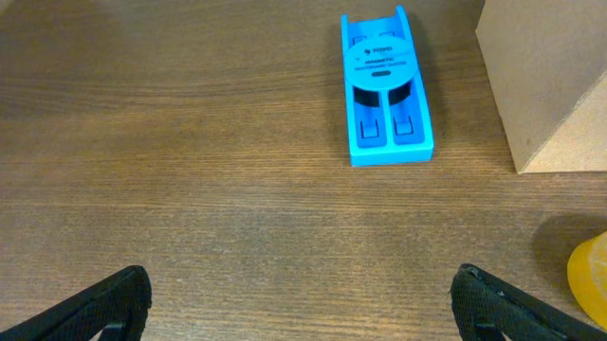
The camera sees the spot at (226, 151) at a depth of 243 millimetres.
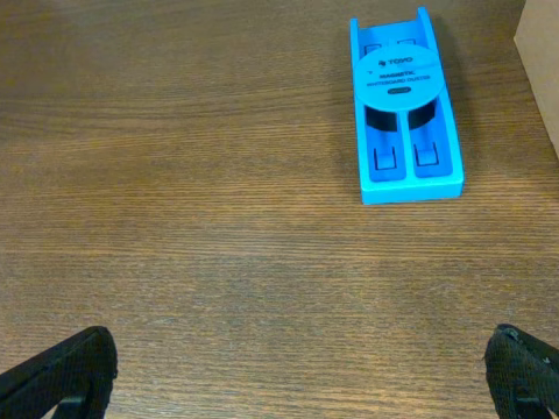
The camera sees the spot at (451, 399) at a depth of 156 millimetres.
